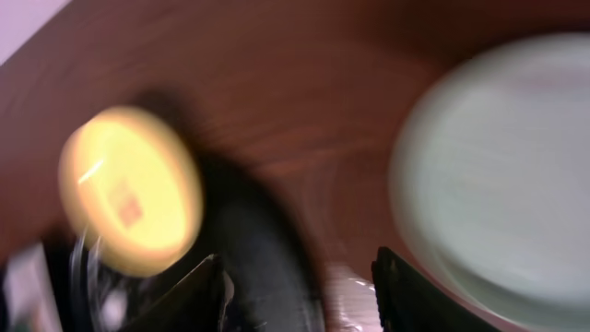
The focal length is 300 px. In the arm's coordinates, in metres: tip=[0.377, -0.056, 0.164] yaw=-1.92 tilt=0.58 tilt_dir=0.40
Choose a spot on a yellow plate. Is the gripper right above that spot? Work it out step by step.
Yellow plate: at (129, 188)
Going straight down, the gripper lands at: (376, 204)
Offset right in the picture ~ -0.280 m
Offset up in the picture ~ 0.003 m
Picture right, in the arm's axes = (cos(yaw), sin(yaw)) = (cos(-1.92), sin(-1.92)) = (-0.342, -0.940)
Picture up, in the arm's axes = (-sin(yaw), cos(yaw)) = (0.940, -0.342)
Move = offset right * picture right + offset up * picture up = -0.280 * (-0.342, -0.940) + 0.003 * (0.940, -0.342) = (0.099, 0.262) m
New position = tip + move = (0.377, -0.056) + (0.099, 0.262) = (0.476, 0.206) m
Length of the move = sqrt(0.099**2 + 0.262**2) = 0.280 m
Lined up (within 0.02 m)? 0.280 >= 0.02, so no
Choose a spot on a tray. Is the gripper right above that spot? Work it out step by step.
Tray: at (267, 249)
Going straight down, the gripper lands at: (376, 204)
Offset right in the picture ~ -0.105 m
Offset up in the picture ~ -0.051 m
Picture right, in the arm's axes = (cos(yaw), sin(yaw)) = (cos(-1.92), sin(-1.92)) = (-0.342, -0.940)
Picture up, in the arm's axes = (-sin(yaw), cos(yaw)) = (0.940, -0.342)
Move = offset right * picture right + offset up * picture up = -0.105 * (-0.342, -0.940) + (-0.051) * (0.940, -0.342) = (-0.012, 0.116) m
New position = tip + move = (0.377, -0.056) + (-0.012, 0.116) = (0.365, 0.060) m
Length of the move = sqrt((-0.012)**2 + 0.116**2) = 0.117 m
Lined up (within 0.02 m)? 0.117 >= 0.02, so no
